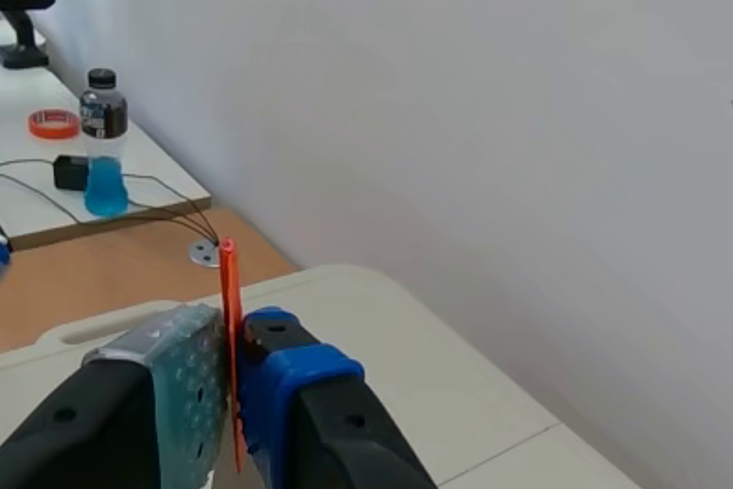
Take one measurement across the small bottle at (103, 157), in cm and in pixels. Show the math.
Actual size ≈ 22.7 cm
Endpoints: (103, 69), (103, 215)
Apparent size = 215 − 69 = 146 px
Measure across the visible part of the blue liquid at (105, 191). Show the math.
Actual size ≈ 9.0 cm
Endpoints: (105, 158), (105, 215)
Apparent size = 215 − 158 = 57 px
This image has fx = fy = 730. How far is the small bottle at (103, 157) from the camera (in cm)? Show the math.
Depth = focal length × actual size ÷ apparent size = 730 × 22.7 ÷ 146 = 113.5 cm
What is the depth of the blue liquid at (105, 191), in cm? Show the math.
Depth = focal length × actual size ÷ apparent size = 730 × 9.0 ÷ 57 = 115.3 cm
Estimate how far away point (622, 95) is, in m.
0.628
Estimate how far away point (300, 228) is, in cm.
109.3
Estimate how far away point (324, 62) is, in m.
0.939
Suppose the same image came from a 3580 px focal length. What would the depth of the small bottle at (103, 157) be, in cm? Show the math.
Depth = focal length × actual size ÷ apparent size = 3580 × 22.7 ÷ 146 = 556.6 cm
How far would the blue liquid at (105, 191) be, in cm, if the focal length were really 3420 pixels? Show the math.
Depth = focal length × actual size ÷ apparent size = 3420 × 9.0 ÷ 57 = 540.0 cm
